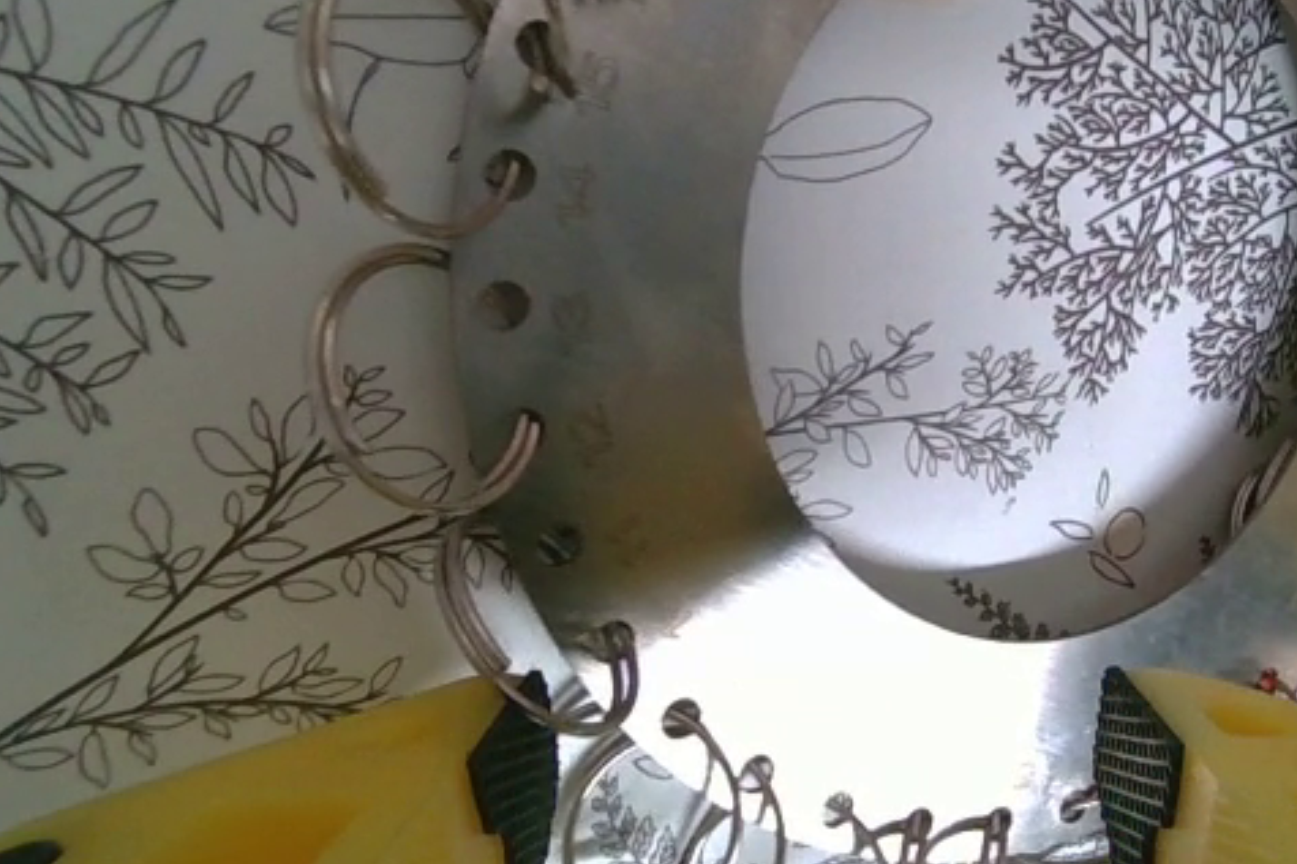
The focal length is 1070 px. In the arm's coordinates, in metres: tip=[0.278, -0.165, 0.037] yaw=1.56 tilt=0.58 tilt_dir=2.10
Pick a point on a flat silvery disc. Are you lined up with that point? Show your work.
Flat silvery disc: at (636, 222)
Spot straight below the gripper: (720, 622)
Error right in the image ~ -0.007 m
Error up in the image ~ 0.043 m
Image right, in the arm's axes = (cos(yaw), sin(yaw)) = (cos(1.56), sin(1.56)) = (0.011, 1.000)
Image up, in the arm's axes = (-sin(yaw), cos(yaw)) = (-1.000, 0.011)
Move = error right * image right + error up * image up = -0.007 * (0.011, 1.000) + 0.043 * (-1.000, 0.011) = (-0.043, -0.007) m
Goal = tip + move = (0.278, -0.165) + (-0.043, -0.007) = (0.235, -0.172) m
Distance to move = sqrt((-0.043)**2 + (-0.007)**2) = 0.044 m
Lined up (within 0.02 m)? 0.044 >= 0.02, so no
